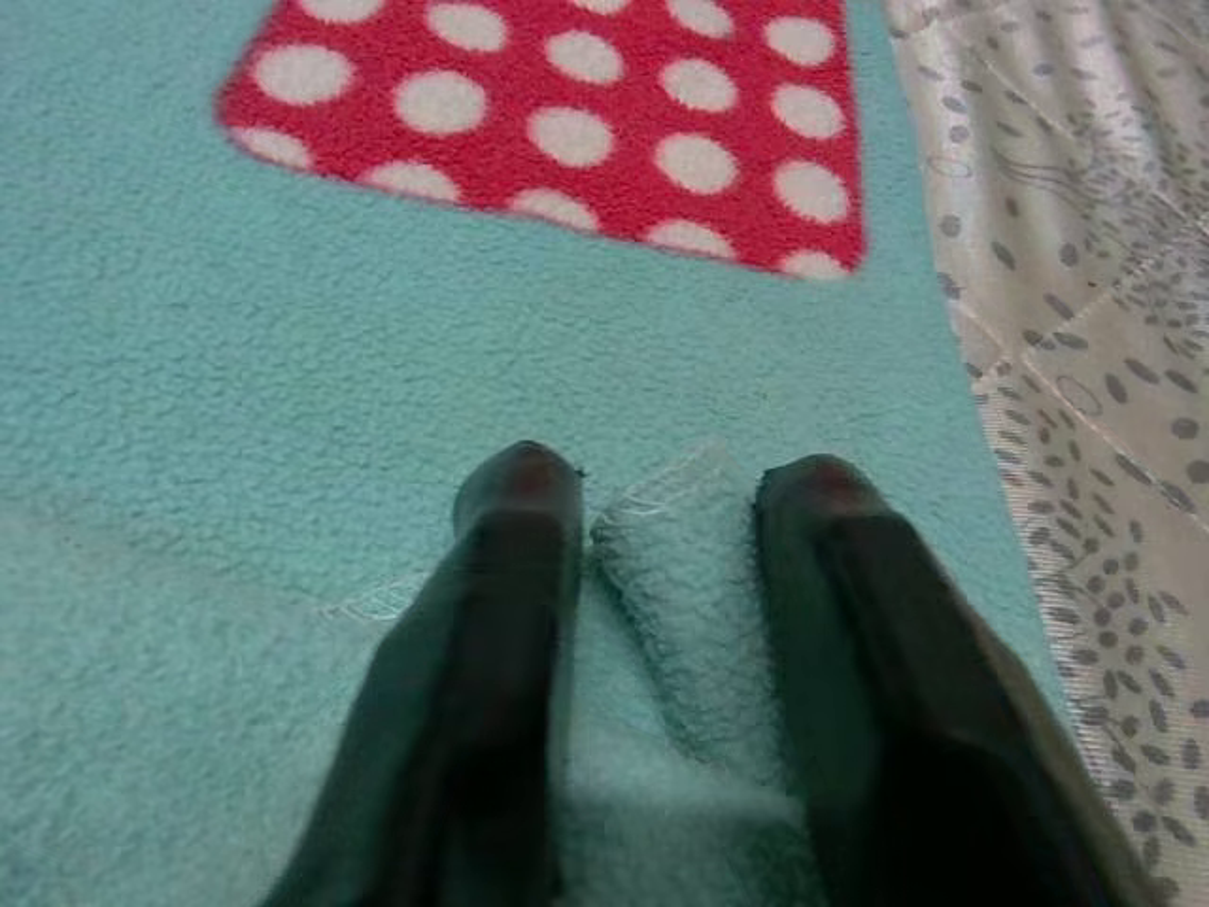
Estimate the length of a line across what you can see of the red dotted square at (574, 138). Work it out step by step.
Real size ≈ 13.6 cm
Opposite edges: (235, 138), (856, 138)
Size in the image = 856 - 235 = 621 px
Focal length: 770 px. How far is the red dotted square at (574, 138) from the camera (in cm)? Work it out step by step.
Distance from the camera = focal length × real size / size in the image = 770 × 13.6 / 621 = 16.9 cm
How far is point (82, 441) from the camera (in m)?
0.10
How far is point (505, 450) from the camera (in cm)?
11.0
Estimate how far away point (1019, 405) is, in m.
0.15
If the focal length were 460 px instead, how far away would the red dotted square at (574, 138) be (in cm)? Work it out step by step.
Distance from the camera = focal length × real size / size in the image = 460 × 13.6 / 621 = 10.1 cm
